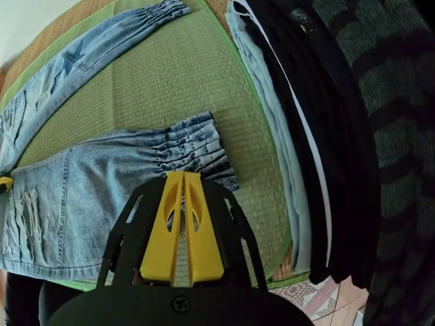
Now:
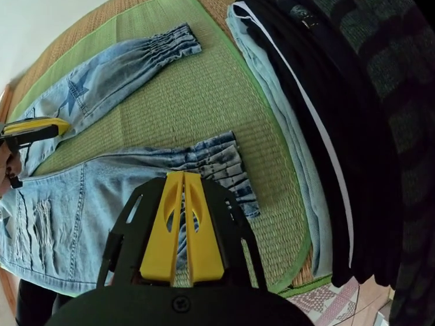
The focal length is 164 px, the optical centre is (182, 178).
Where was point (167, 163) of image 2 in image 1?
[148, 143]
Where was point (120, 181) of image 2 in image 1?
[105, 162]
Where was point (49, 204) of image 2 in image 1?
[36, 192]
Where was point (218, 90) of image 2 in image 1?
[198, 74]
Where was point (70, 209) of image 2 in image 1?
[55, 195]
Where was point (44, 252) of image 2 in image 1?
[33, 241]
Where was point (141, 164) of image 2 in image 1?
[124, 145]
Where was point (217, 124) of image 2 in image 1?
[197, 105]
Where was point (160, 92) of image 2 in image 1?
[143, 77]
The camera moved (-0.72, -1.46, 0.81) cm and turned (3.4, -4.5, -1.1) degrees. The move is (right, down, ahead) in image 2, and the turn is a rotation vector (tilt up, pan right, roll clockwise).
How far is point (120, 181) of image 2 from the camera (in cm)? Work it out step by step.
Same point in image 1: (105, 162)
Lens distortion: too large to triangulate
Depth by eye ~ 22.0 cm
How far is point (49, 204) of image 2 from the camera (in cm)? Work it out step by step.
Same point in image 1: (36, 192)
Lens distortion: too large to triangulate
Depth by eye ~ 28.2 cm
